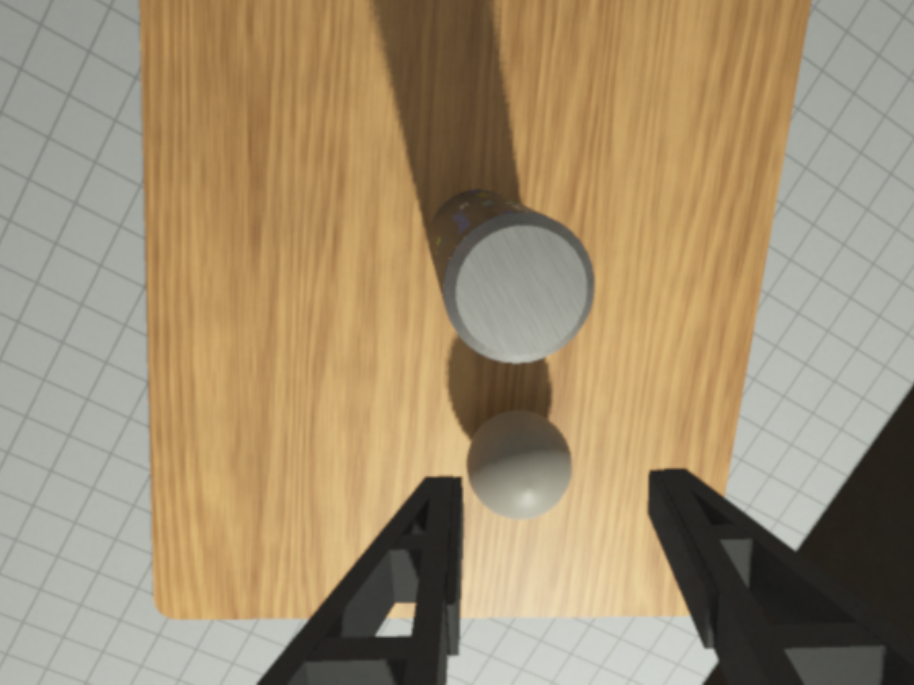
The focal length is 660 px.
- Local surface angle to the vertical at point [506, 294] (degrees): 90
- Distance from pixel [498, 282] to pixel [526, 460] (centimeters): 13.7
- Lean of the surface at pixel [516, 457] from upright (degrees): 54
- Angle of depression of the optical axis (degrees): 73
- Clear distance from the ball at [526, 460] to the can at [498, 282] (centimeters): 6.5
